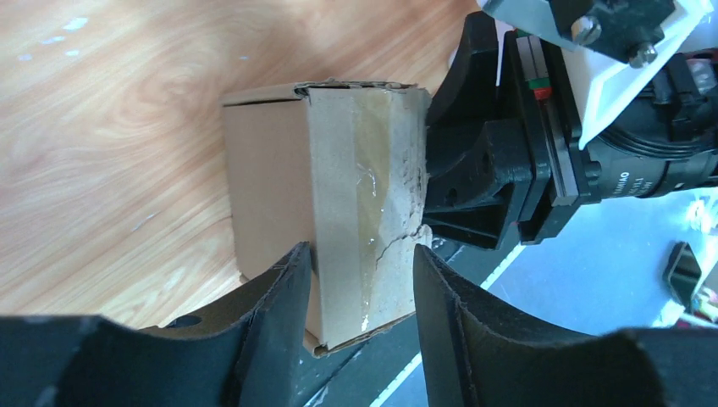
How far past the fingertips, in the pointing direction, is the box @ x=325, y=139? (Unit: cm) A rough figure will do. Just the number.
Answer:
3
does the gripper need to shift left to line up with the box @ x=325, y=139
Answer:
yes
